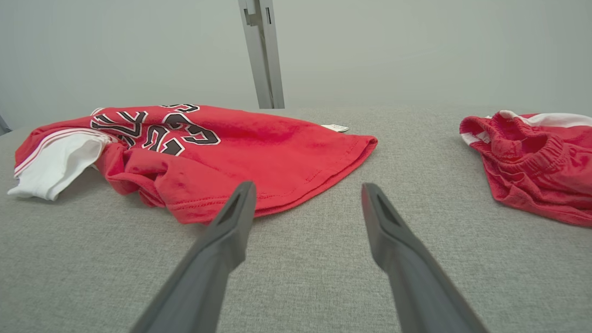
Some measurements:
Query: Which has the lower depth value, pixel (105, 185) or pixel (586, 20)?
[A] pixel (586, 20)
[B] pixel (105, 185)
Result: B
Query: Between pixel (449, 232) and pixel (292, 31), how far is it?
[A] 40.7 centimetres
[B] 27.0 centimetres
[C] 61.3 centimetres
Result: C
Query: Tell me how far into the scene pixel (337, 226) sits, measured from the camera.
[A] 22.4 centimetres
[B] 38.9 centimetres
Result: A
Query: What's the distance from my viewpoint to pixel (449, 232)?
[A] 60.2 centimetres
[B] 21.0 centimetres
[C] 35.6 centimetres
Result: B
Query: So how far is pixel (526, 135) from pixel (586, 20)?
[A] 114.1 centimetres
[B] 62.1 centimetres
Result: B
